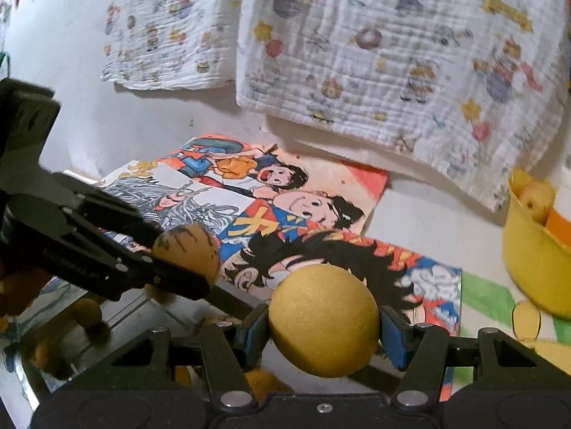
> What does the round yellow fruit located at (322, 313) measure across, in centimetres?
about 4.5 centimeters
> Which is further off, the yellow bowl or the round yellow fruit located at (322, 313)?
the yellow bowl
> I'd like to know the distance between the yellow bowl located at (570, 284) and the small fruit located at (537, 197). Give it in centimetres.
about 11.8 centimeters
